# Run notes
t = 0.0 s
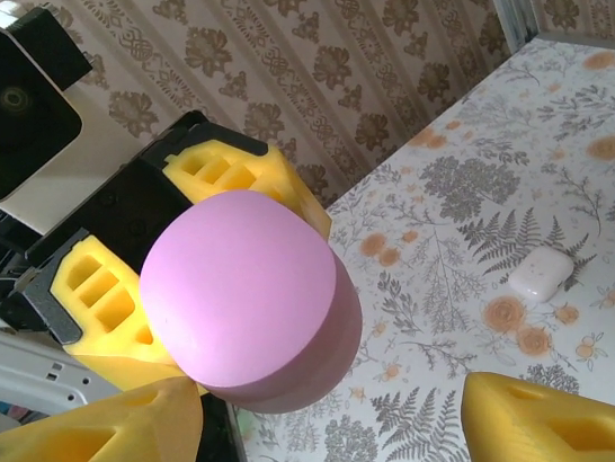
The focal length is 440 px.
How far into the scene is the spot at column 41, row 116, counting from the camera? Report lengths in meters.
Estimated at 0.141 m.
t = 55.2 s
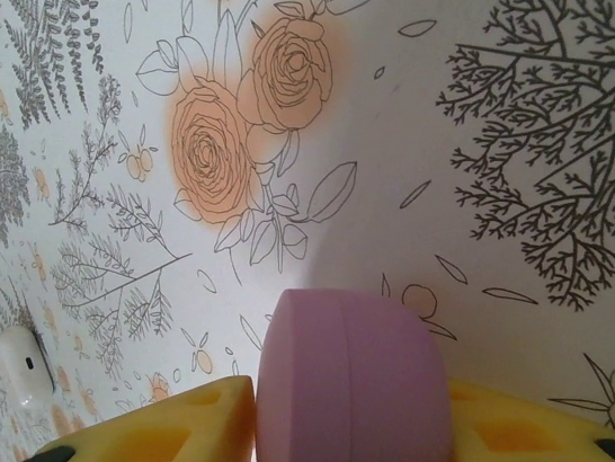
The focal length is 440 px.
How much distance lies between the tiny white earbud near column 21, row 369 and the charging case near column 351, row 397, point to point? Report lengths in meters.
approx 0.315 m
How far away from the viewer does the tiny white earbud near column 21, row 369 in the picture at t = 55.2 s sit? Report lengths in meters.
Approximately 0.301 m.
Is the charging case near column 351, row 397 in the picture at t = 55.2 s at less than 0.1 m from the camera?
yes
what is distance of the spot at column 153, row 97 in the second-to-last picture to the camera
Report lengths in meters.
0.641 m, roughly.
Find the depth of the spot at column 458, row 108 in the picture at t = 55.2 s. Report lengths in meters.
It's roughly 0.080 m from the lens.
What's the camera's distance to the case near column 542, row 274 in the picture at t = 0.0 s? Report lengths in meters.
I'd say 0.414 m.
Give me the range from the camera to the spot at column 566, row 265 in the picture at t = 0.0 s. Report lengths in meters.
Looks like 0.410 m.
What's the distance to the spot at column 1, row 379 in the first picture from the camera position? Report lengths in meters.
0.405 m from the camera.
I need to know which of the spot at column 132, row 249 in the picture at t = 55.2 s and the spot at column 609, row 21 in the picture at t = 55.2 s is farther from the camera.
It's the spot at column 132, row 249 in the picture at t = 55.2 s.
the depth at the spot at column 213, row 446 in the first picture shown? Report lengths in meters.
About 0.514 m.
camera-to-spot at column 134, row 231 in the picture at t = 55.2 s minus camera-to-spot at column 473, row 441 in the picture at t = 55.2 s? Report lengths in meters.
Around 0.116 m deeper.
